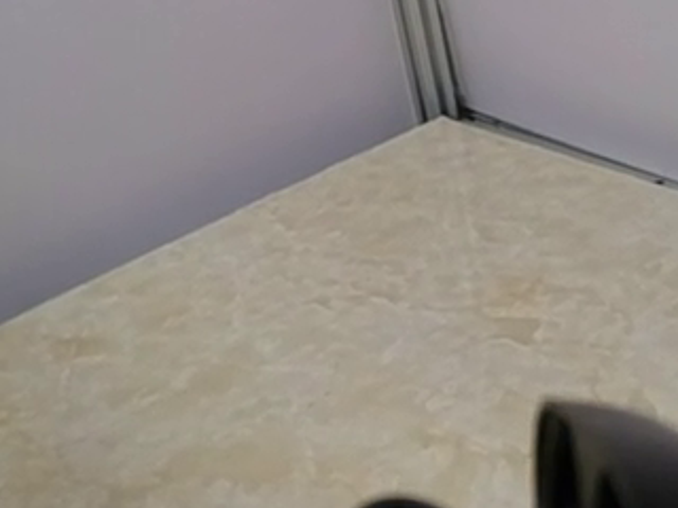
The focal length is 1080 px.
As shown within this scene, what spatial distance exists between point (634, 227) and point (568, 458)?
0.654 metres

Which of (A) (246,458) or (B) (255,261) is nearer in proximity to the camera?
(A) (246,458)

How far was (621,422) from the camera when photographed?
96mm

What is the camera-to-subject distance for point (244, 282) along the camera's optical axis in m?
0.789

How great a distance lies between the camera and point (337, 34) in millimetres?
976

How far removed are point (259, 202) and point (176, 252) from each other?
0.304ft

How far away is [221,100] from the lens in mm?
932

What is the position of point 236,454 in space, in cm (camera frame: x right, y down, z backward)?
(-5.9, 11.3, -60.6)

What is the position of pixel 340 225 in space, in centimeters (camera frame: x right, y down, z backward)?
(0.1, -2.2, -83.5)

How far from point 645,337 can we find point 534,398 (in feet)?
0.265

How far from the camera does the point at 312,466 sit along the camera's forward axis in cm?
57.8

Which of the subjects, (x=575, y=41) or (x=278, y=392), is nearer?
(x=278, y=392)

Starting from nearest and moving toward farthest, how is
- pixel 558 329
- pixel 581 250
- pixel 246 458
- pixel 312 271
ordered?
pixel 246 458 → pixel 558 329 → pixel 581 250 → pixel 312 271

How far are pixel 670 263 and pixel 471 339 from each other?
5.56 inches

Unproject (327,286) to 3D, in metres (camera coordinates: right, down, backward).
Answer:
(-0.008, 0.023, -0.755)

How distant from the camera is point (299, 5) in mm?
947

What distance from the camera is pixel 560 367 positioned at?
0.603 meters

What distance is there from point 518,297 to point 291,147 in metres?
0.361

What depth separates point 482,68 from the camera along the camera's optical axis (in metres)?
0.979

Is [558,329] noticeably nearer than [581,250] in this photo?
Yes

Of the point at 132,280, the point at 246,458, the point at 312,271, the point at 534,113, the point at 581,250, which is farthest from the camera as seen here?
the point at 534,113

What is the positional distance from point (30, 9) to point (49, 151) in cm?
11.4

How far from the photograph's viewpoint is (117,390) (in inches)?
27.46
